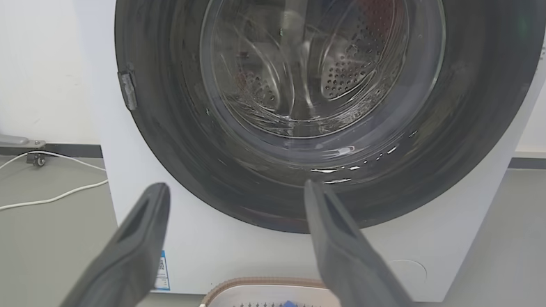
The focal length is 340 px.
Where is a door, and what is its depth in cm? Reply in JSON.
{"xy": [492, 67], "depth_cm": 38.9}
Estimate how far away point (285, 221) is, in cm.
50.4
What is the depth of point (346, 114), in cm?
51.5
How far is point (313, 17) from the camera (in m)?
0.439
